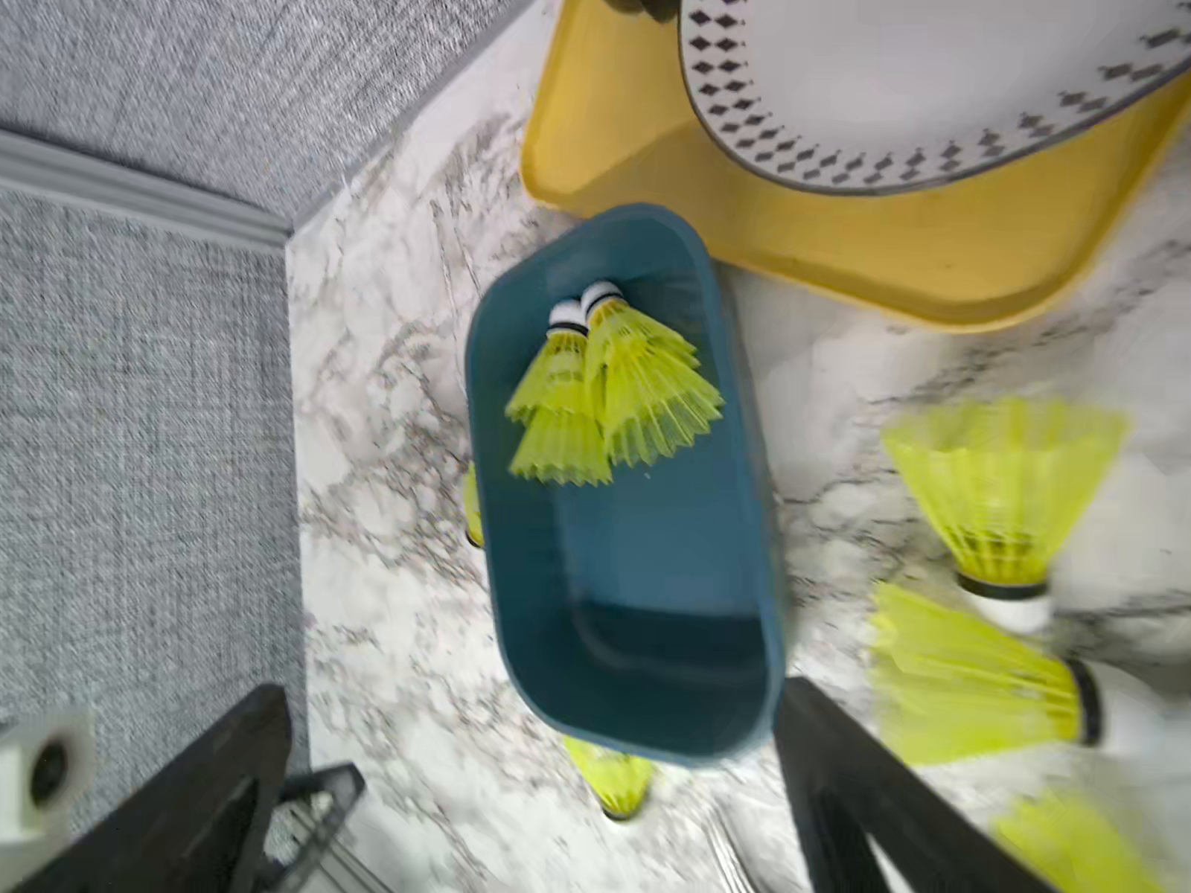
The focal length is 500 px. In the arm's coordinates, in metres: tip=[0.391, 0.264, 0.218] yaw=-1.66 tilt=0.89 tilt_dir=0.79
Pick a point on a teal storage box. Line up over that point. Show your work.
Teal storage box: at (633, 571)
Spot straight below the gripper: (787, 584)
Offset right in the picture ≈ -0.104 m
Offset up in the picture ≈ -0.016 m (measured in the arm's xy plane; from this camera angle, the point appears above the landing spot)
Picture right, in the arm's axes = (cos(yaw), sin(yaw)) = (cos(-1.66), sin(-1.66)) = (-0.089, -0.996)
Picture up, in the arm's axes = (-sin(yaw), cos(yaw)) = (0.996, -0.089)
Move = offset right × picture right + offset up × picture up = -0.104 × (-0.089, -0.996) + (-0.016) × (0.996, -0.089) = (-0.007, 0.105) m
Target = tip + move = (0.391, 0.264) + (-0.007, 0.105) = (0.384, 0.369) m
Distance to move = √((-0.007)² + 0.105²) = 0.105 m
Lined up already (within 0.02 m)? 0.105 ≥ 0.02, so no
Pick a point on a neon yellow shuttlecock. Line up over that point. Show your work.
Neon yellow shuttlecock: at (618, 773)
Spot straight below the gripper: (787, 584)
Offset right in the picture ≈ -0.097 m
Offset up in the picture ≈ -0.116 m
Picture right, in the arm's axes = (cos(yaw), sin(yaw)) = (cos(-1.66), sin(-1.66)) = (-0.089, -0.996)
Picture up, in the arm's axes = (-sin(yaw), cos(yaw)) = (0.996, -0.089)
Move = offset right × picture right + offset up × picture up = -0.097 × (-0.089, -0.996) + (-0.116) × (0.996, -0.089) = (-0.107, 0.107) m
Target = tip + move = (0.391, 0.264) + (-0.107, 0.107) = (0.284, 0.371) m
Distance to move = √((-0.107)² + 0.107²) = 0.151 m
Lined up already (within 0.02 m)? 0.151 ≥ 0.02, so no
